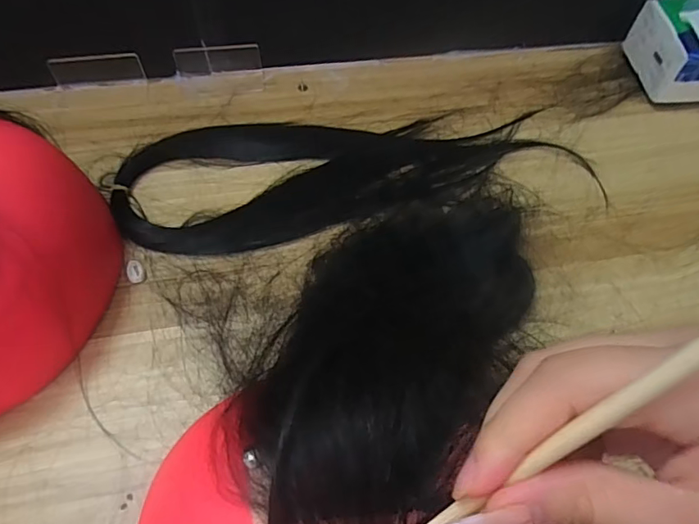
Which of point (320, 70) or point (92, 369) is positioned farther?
point (320, 70)

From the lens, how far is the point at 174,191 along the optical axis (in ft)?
1.347

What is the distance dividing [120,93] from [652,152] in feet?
1.642

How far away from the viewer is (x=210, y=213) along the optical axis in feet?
1.312

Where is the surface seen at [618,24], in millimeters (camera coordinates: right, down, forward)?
(283, -250, 521)

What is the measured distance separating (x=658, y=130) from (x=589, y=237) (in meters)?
0.160

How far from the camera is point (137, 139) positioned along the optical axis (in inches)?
17.39

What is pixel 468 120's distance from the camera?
1.528ft

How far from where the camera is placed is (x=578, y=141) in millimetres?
456

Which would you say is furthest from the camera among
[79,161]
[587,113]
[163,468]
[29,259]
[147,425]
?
[587,113]

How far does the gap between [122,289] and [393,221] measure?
0.205 m

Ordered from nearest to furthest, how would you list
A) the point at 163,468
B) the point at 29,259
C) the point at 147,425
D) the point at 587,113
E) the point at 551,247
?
the point at 163,468, the point at 29,259, the point at 147,425, the point at 551,247, the point at 587,113

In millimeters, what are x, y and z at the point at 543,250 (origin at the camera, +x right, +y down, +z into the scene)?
(145, -9, 368)

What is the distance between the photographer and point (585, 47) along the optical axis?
0.528 meters

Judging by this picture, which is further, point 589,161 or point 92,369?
point 589,161

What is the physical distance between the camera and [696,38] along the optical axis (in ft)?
1.437

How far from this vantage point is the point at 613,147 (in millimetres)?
451

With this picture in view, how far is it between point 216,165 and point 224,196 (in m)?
0.036

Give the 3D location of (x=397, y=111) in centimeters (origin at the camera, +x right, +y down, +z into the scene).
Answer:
(4.6, -14.2, 46.7)

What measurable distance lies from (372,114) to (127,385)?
0.309 m

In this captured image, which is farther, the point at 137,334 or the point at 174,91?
the point at 174,91

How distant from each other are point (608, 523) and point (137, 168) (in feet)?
1.338

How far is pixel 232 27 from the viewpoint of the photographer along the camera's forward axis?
2.315 ft
